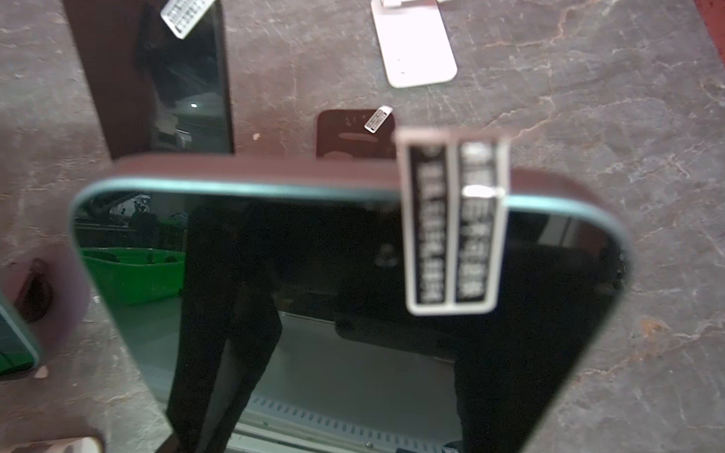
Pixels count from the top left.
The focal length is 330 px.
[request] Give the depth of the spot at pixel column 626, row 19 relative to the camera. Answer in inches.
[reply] 15.1 in
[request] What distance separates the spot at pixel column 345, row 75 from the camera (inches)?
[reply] 13.2 in
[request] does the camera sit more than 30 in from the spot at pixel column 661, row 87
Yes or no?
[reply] no
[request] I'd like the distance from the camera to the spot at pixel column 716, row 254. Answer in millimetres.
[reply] 295 mm
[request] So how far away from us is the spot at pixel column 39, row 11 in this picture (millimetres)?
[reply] 339 mm
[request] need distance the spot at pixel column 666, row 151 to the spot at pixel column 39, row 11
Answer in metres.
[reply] 0.640 m
